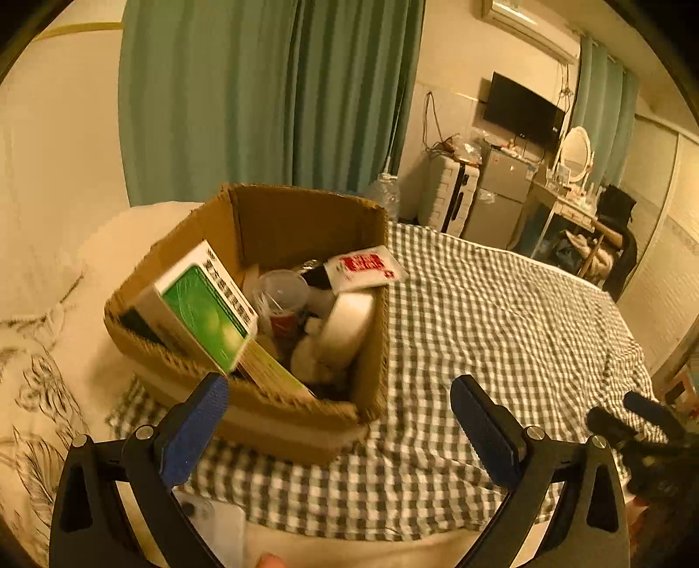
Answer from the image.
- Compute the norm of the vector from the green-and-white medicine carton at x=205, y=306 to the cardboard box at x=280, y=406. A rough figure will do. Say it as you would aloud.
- Nine centimetres
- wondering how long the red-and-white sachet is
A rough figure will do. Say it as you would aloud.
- Six centimetres
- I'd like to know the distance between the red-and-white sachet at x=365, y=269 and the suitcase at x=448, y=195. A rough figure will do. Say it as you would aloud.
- One hundred sixty-five centimetres
